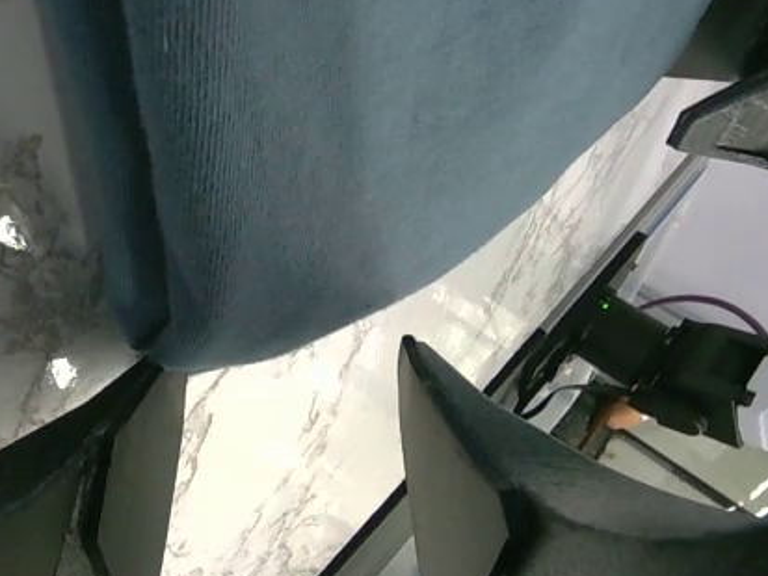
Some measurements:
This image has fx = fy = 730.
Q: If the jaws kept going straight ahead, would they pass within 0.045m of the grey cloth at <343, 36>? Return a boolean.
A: false
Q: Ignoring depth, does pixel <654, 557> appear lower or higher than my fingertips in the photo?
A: lower
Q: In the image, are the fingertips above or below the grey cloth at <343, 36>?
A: below
